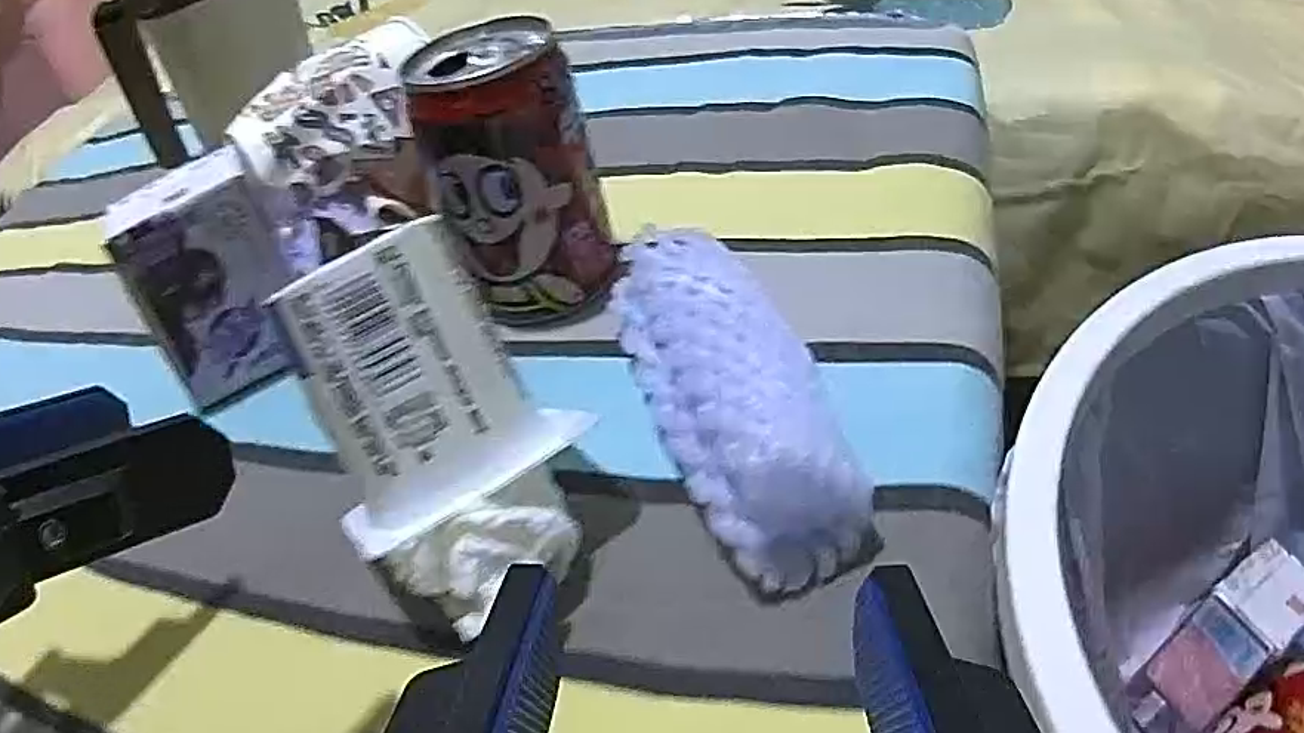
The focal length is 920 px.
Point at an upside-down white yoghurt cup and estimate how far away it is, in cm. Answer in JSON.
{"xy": [412, 365], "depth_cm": 18.8}
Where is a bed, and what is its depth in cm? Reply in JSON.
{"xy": [1241, 98], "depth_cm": 47.8}
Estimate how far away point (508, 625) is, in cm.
9.8
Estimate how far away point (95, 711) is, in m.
0.193
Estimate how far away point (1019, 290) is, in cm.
56.2
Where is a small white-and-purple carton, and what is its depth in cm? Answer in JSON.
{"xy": [197, 283], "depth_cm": 25.8}
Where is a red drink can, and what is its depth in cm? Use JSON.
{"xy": [515, 172], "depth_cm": 25.0}
